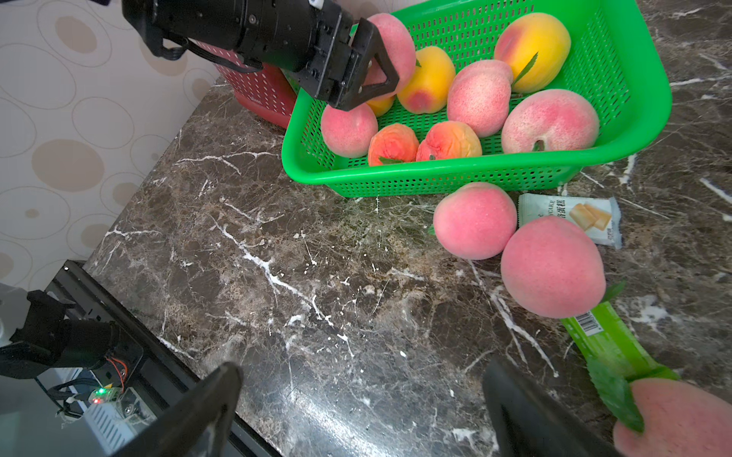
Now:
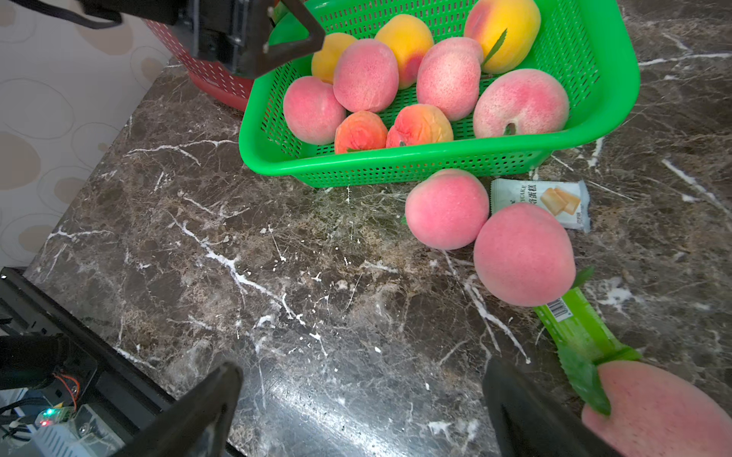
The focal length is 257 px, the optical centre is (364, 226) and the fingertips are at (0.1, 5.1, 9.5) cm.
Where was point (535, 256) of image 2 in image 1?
[564, 267]
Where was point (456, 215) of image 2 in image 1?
[484, 226]
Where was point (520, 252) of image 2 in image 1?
[548, 263]
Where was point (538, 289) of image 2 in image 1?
[566, 300]
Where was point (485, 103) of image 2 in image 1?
[514, 120]
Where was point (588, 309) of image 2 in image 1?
[619, 325]
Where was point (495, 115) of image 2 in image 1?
[524, 132]
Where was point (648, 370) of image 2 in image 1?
[685, 389]
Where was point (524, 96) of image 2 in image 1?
[553, 115]
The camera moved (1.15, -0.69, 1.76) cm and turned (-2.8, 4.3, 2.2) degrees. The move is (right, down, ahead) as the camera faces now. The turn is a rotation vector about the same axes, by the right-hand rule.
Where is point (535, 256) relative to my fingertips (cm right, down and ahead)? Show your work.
Match in image 1: (564, 267)
Lens distortion: small, but non-square pixels can throw off triangulation
Estimated depth ≈ 19.1 cm
Right of the camera = (x − centre x) × depth / focal length = (535 − 364) × 19.1 / 257 = 12.7 cm
Down from the camera = (y − centre y) × depth / focal length = (256 − 226) × 19.1 / 257 = 2.2 cm
Offset = (right, down, depth) − fingertips = (12.7, 2.2, 19.1) − (0.1, 5.1, 9.5) = (12.6, -2.9, 9.6) cm
Would closing now pinch that exact spot? no
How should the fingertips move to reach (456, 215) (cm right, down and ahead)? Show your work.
Match in image 1: (484, 226)
Lens distortion: small
Corrected for the turn = (484, 226) rotated by (2.8, -4.3, -2.2) degrees = (461, 210)
Disparity in x = 461 − 456 = 5 px, too small to triangulate
Estimated depth ≈ 22.3 cm
Right of the camera = (x − centre x) × depth / focal length = (456 − 364) × 22.3 / 257 = 8.0 cm
Down from the camera = (y − centre y) × depth / focal length = (215 − 226) × 22.3 / 257 = -1.0 cm
Offset = (right, down, depth) − fingertips = (8.0, -1.0, 22.3) − (0.1, 5.1, 9.5) = (7.9, -6.1, 12.8) cm
Would closing now pinch that exact spot? no
